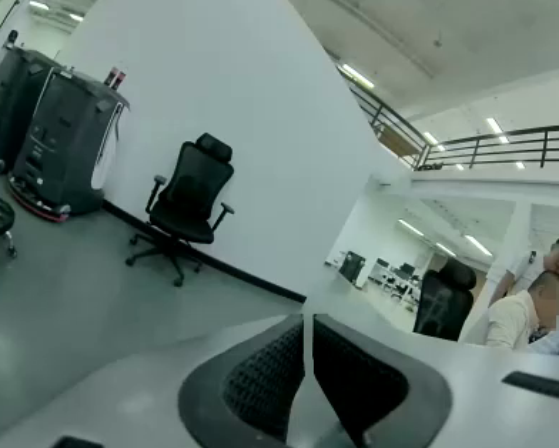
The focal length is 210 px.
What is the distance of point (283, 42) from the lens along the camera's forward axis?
1764mm

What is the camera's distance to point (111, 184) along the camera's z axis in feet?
6.006

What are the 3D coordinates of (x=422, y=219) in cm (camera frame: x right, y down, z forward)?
(389.4, -10.1, 513.1)

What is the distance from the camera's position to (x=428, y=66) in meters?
3.814

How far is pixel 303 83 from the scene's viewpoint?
1906 millimetres

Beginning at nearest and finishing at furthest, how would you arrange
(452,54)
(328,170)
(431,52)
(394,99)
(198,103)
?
(198,103)
(328,170)
(452,54)
(431,52)
(394,99)

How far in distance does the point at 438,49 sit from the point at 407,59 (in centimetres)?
88.5

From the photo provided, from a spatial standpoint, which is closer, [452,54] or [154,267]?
[154,267]

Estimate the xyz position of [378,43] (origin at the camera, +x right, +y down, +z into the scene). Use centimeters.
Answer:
(241.6, -458.3, 406.0)

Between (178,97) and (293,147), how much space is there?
1.192 metres

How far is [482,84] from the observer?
2.724 m

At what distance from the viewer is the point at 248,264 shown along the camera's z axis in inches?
87.70

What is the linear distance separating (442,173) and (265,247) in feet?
10.574

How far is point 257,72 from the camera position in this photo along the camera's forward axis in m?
1.807

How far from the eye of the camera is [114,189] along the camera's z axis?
1849 millimetres

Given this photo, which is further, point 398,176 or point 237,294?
point 398,176

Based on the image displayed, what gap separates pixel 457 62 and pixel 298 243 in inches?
212.76

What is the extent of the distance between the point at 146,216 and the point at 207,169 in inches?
30.89

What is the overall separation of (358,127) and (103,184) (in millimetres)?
2629

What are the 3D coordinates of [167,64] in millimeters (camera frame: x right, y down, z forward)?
(-1084, -1460, 1626)

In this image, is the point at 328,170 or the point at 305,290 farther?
the point at 305,290

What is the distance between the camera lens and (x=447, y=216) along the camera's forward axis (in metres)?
4.018

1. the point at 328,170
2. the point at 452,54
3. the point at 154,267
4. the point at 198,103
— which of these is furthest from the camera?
the point at 452,54
